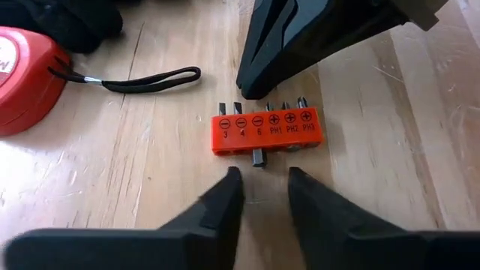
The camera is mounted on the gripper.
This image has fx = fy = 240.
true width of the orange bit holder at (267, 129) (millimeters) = 18
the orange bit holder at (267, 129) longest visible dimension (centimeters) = 5
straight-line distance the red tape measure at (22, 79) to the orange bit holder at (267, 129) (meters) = 0.12
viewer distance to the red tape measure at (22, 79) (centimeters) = 12
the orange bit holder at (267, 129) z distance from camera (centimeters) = 11
